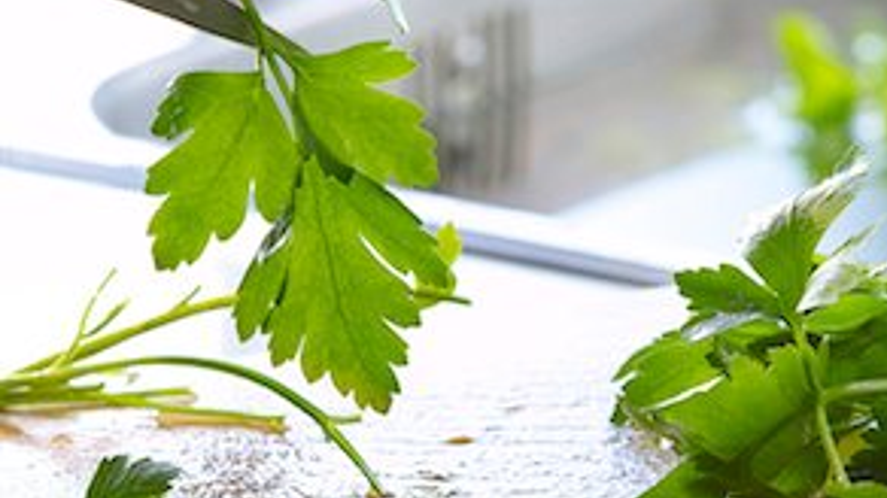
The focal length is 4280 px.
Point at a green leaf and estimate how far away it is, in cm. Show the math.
Location: (341, 286)
Edges: (332, 381), (356, 177)
Apparent size = sqrt((356 - 332)^2 + (381 - 177)^2) = 205 px
Physical size ≈ 4.5 cm
Distance = focal length * physical size / apparent size = 4280 * 4.5 / 205 = 94.0 cm
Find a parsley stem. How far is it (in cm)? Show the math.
Location: (256, 381)
Edges: (71, 368), (381, 484)
Apparent size = sqrt((381 - 71)^2 + (484 - 368)^2) = 331 px
Physical size ≈ 7.5 cm
Distance = focal length * physical size / apparent size = 4280 * 7.5 / 331 = 97.0 cm
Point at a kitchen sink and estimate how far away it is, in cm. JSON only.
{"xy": [660, 34], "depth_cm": 182.6}
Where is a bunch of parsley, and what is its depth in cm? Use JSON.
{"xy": [855, 417], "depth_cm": 93.6}
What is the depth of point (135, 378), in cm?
101.6
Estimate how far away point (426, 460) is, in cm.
97.8
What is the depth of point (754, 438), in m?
0.92
